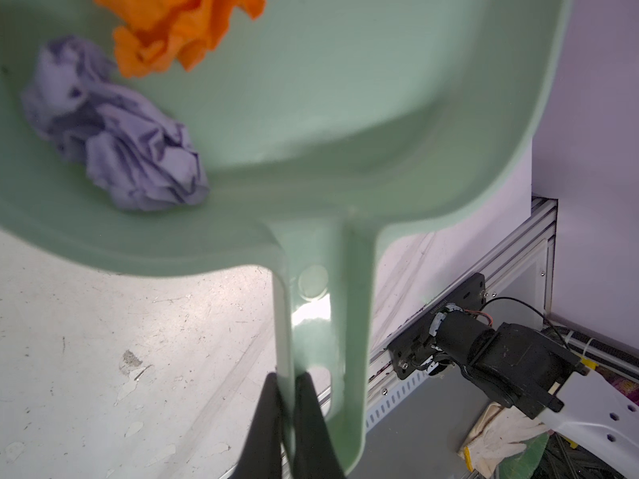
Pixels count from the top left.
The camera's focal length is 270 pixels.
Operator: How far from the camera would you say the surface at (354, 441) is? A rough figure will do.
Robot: The distance between the lens and the surface at (354, 441) is 9 cm.
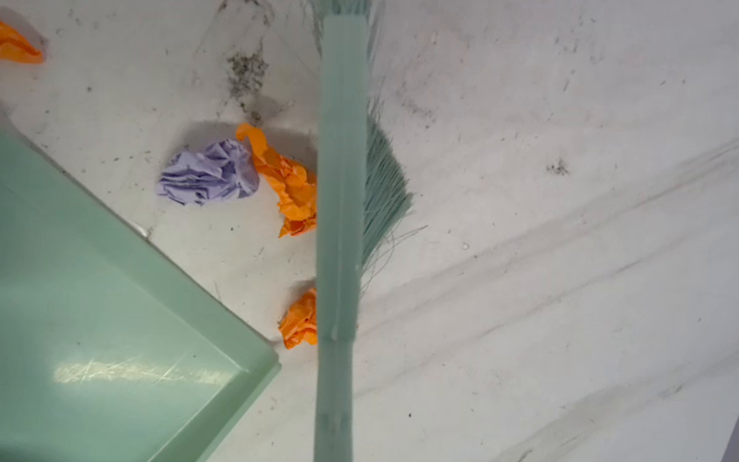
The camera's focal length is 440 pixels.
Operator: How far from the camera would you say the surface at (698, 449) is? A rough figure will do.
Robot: The distance between the lens and the surface at (698, 449) is 33 cm.
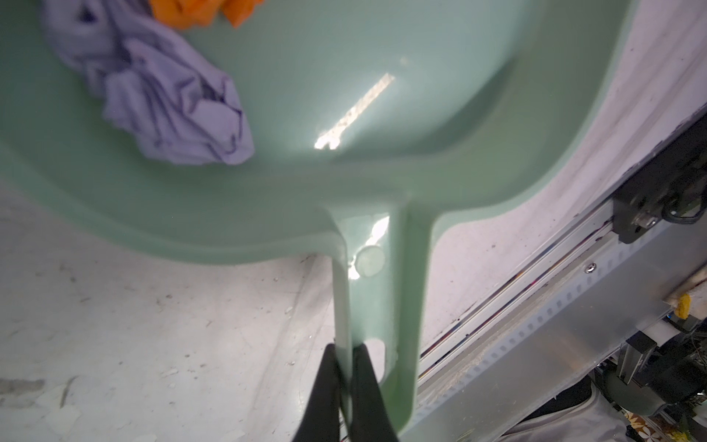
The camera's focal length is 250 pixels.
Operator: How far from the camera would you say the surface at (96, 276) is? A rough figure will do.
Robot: The distance between the lens and the surface at (96, 276) is 8 cm.
